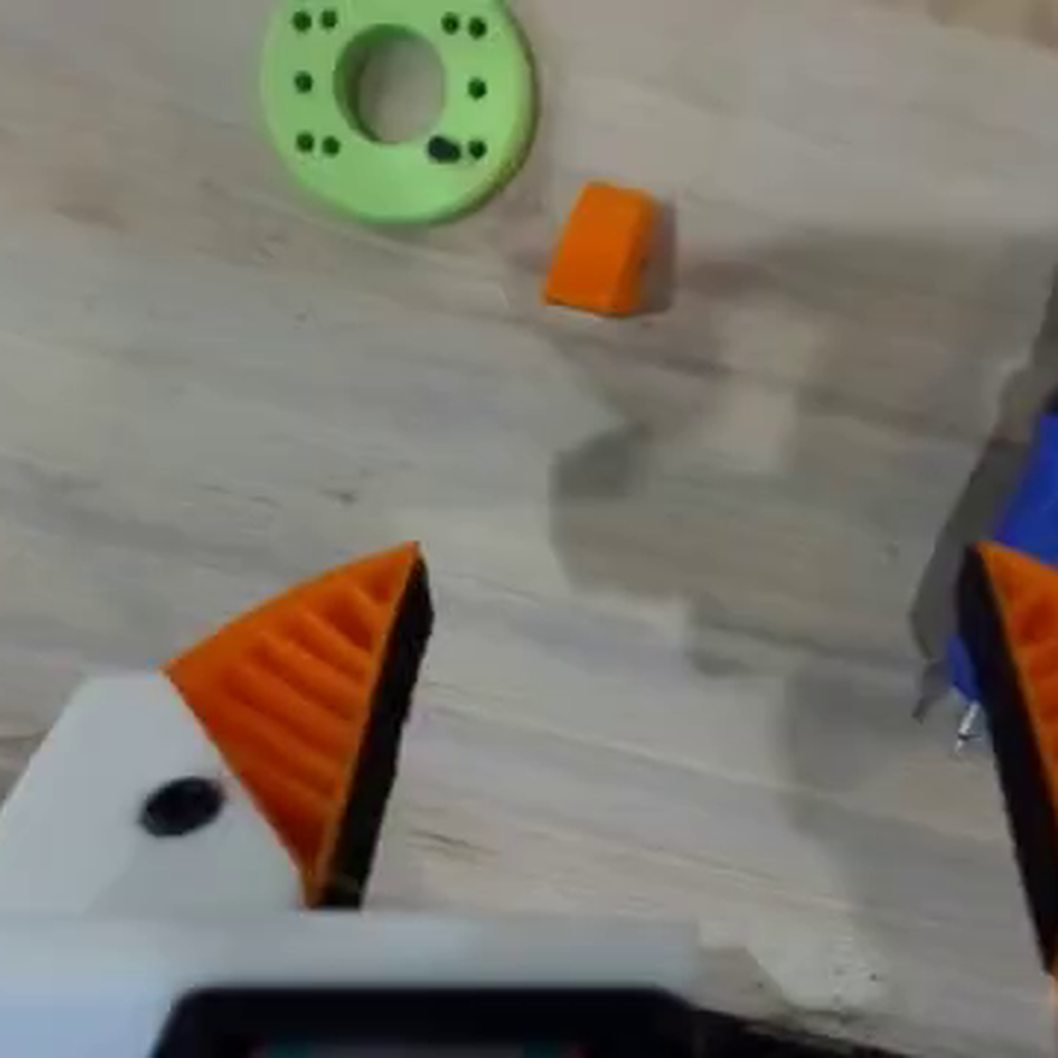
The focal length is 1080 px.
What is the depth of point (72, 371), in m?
0.392
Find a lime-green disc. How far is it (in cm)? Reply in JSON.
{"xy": [412, 180], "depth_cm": 35.7}
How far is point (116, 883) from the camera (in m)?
0.107
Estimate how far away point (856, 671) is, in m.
0.404
